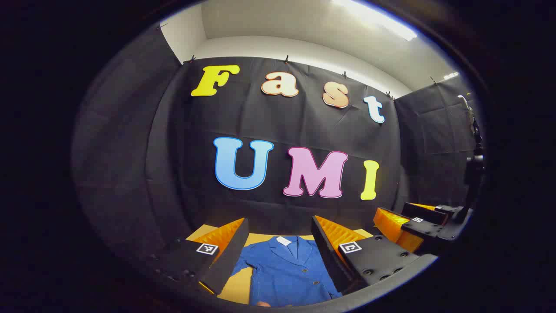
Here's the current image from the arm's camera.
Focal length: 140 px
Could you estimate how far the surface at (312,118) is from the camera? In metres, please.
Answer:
0.653 m
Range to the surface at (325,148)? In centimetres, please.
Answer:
65.5 cm
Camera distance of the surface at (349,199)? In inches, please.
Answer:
25.6 in
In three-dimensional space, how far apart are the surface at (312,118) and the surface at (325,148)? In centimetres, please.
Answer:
18.2 cm
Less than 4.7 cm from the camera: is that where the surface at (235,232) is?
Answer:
no
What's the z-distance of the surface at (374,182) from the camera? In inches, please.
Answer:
25.5 in
